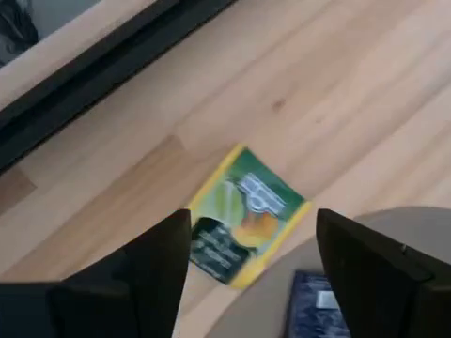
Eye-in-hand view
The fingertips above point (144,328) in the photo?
Yep.
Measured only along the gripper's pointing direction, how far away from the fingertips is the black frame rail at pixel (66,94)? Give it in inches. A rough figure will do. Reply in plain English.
The forward offset of the black frame rail at pixel (66,94) from the gripper's fingertips along the gripper's axis is 2 inches.
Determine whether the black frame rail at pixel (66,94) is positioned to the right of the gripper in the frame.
nope
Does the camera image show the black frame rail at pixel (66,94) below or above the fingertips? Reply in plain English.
The black frame rail at pixel (66,94) appears above the fingertips in the camera image.
